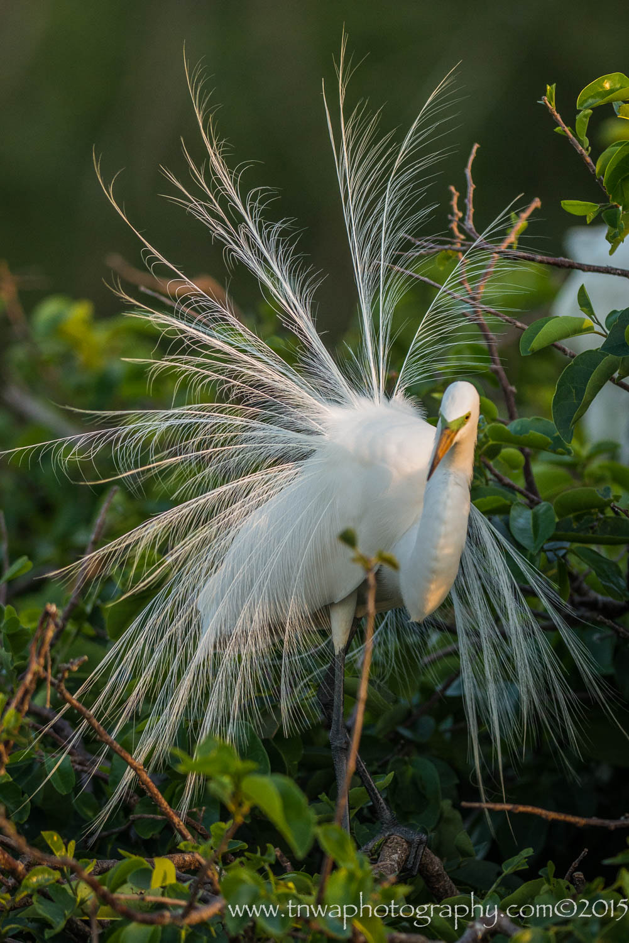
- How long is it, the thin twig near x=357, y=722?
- Around 0.4 meters
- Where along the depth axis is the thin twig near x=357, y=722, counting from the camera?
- Around 1.5 meters
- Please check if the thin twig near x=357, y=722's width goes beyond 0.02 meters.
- No
